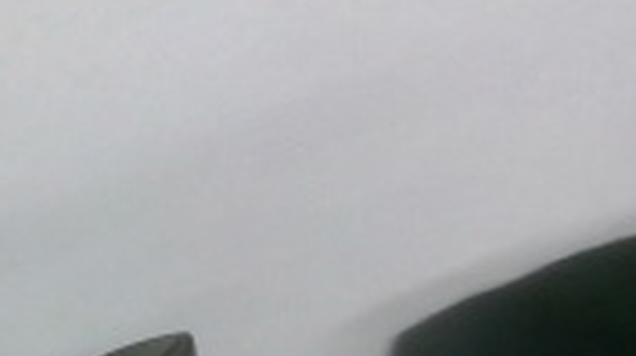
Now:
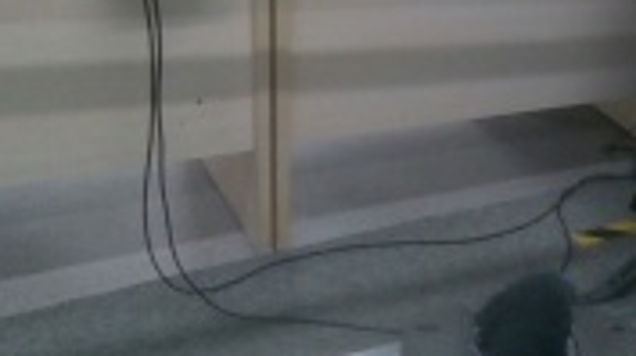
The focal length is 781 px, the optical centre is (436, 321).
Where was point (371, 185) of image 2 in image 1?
out of view
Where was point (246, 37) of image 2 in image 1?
out of view
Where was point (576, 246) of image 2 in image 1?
out of view
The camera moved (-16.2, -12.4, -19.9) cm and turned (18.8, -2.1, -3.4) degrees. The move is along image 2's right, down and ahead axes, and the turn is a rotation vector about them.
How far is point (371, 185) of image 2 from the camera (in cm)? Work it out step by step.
Same point in image 1: out of view, so can't triangulate
Depth by eye ≈ 186.8 cm
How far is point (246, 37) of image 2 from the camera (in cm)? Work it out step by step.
Same point in image 1: out of view, so can't triangulate
Depth by eye ≈ 130.5 cm
